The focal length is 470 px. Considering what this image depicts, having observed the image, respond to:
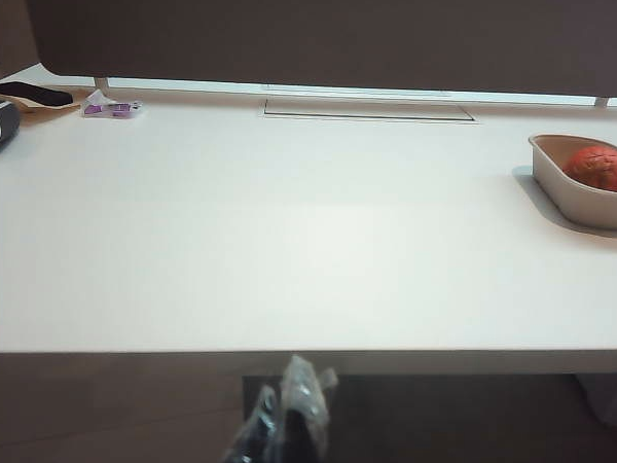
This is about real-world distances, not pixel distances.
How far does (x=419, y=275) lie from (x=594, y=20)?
75.0cm

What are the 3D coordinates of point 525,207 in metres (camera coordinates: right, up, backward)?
(0.248, 0.028, -0.526)

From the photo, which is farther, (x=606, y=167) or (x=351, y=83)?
(x=351, y=83)

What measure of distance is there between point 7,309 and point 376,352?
269mm

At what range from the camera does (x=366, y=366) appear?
328 millimetres

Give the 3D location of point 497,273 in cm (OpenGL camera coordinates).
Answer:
(16.8, -3.7, -41.1)

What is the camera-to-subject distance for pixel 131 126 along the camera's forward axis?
28.17 inches

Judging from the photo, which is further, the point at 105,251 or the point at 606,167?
the point at 606,167

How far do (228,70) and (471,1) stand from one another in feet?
1.491

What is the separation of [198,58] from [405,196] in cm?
53.1

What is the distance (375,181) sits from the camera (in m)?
0.574

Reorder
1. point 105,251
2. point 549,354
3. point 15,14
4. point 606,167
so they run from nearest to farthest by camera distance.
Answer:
point 549,354 → point 105,251 → point 606,167 → point 15,14

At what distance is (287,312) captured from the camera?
356 mm

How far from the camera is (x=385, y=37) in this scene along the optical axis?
85.0cm

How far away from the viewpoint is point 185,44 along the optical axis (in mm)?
853

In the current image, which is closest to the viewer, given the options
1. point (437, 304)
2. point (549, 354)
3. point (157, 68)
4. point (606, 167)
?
point (549, 354)

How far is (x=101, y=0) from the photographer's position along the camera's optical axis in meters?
0.809

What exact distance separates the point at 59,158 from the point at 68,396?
0.367 metres

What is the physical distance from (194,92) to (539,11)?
0.651m

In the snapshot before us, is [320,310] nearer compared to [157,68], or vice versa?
[320,310]

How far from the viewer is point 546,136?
60.0 centimetres

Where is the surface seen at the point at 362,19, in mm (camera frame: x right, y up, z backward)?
(96, 379, -830)

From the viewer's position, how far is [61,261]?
0.403m
